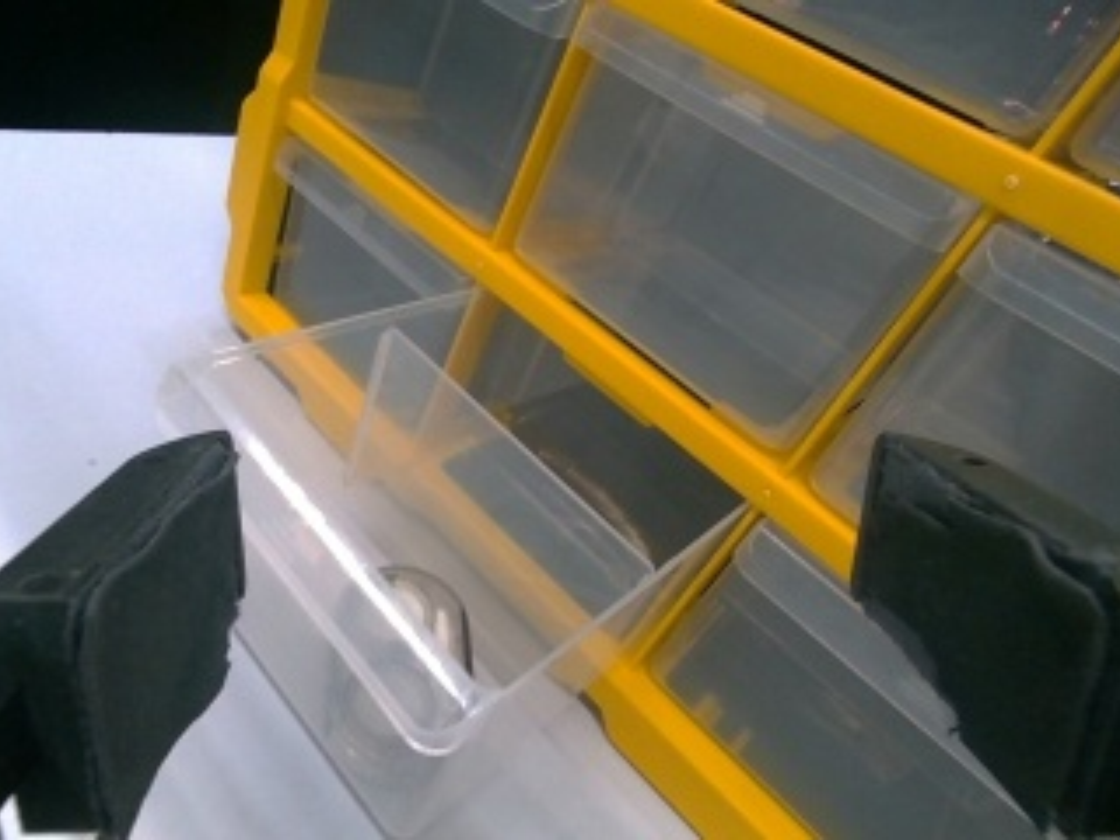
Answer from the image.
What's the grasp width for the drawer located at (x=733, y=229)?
10.9 centimetres
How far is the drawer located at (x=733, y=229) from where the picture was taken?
20.9 centimetres
